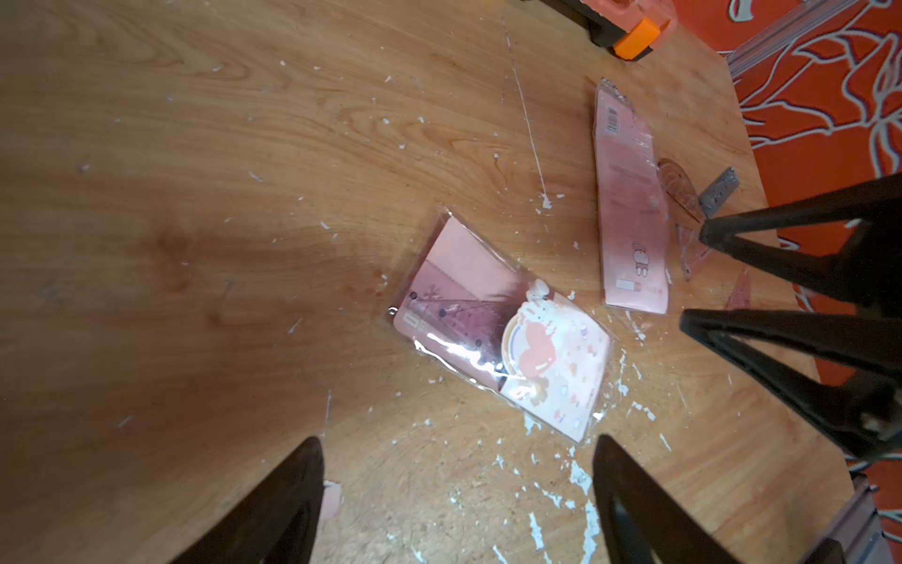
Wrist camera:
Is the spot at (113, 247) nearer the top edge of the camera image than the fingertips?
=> Yes.
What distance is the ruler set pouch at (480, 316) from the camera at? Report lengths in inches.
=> Roughly 8.4 inches.
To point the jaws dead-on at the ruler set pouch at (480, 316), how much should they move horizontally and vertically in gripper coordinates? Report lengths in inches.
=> Right by 0.7 inches, down by 1.3 inches.
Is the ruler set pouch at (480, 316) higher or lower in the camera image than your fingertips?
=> Higher.
